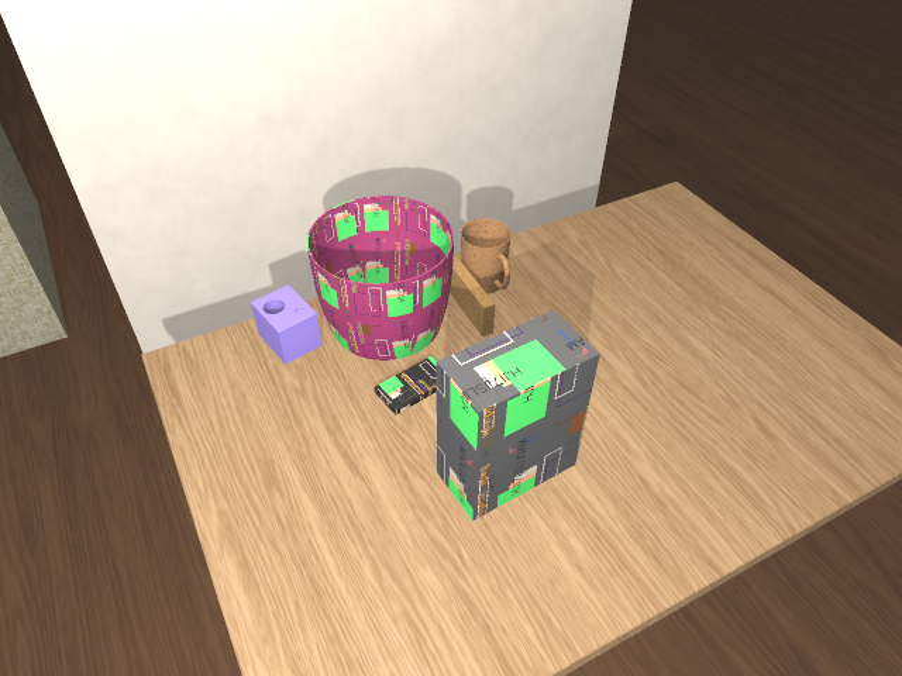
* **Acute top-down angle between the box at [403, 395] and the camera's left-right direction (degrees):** 38
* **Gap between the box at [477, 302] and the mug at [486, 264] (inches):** 0.3
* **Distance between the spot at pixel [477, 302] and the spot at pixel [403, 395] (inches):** 7.8
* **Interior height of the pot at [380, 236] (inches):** 6.6
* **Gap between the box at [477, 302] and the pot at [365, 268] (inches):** 0.8
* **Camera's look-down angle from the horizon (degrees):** 45
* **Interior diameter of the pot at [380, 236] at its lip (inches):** 8.4
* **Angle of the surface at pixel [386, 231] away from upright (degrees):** 4
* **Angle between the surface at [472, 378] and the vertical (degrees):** 90
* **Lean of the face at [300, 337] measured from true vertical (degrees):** 0
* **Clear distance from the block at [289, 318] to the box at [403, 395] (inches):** 5.3
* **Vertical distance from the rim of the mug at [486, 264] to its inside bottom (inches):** 3.8
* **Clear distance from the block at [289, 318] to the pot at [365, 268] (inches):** 0.4
